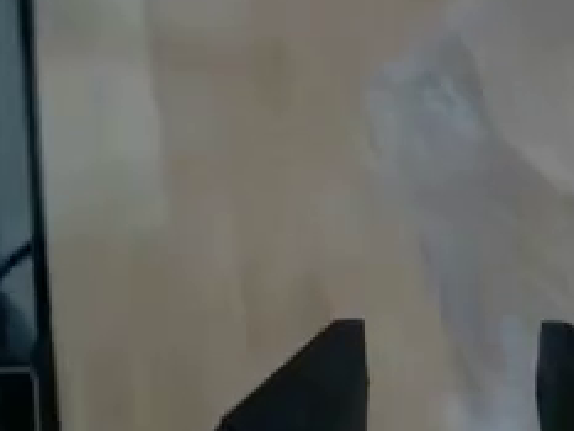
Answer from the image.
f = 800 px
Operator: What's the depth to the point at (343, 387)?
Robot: 0.080 metres
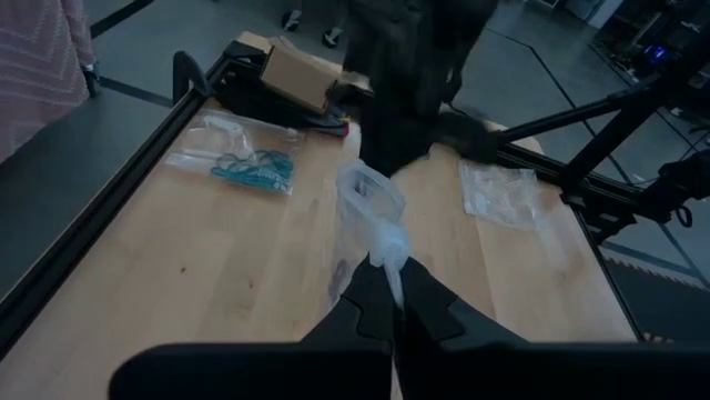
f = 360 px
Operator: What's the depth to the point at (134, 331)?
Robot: 0.315 metres
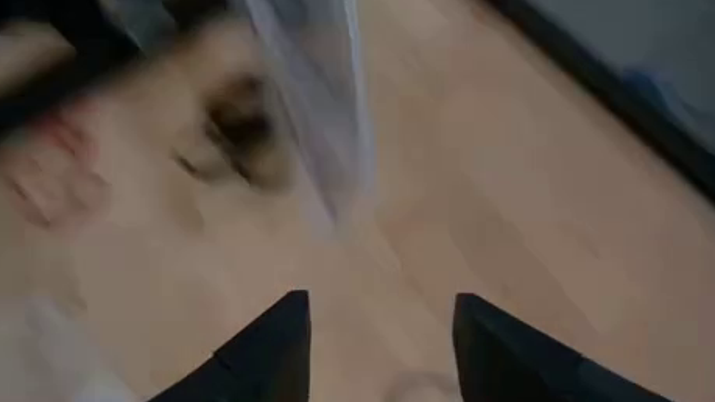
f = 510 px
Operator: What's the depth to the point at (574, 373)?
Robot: 0.068 metres
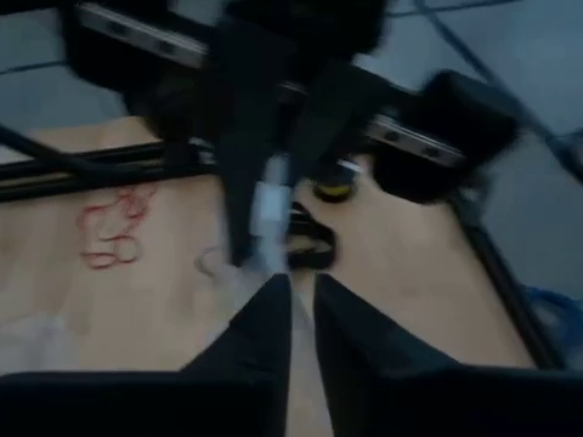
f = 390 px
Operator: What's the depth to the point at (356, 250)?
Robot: 0.510 metres
